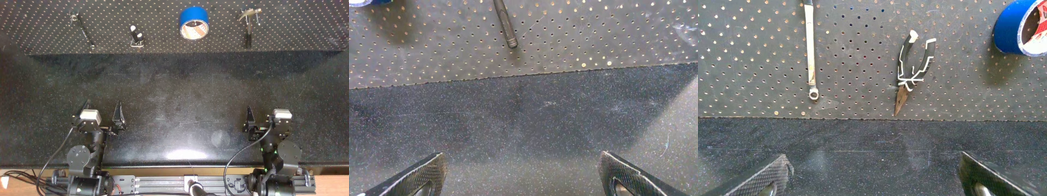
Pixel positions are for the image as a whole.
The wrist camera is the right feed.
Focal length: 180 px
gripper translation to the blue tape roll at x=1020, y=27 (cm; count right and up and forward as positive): (21.8, 5.2, 23.3)
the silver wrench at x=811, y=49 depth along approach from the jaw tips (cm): 22.9
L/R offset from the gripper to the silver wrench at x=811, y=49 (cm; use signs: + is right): -11.2
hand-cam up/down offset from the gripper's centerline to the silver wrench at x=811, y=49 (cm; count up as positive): 1.5
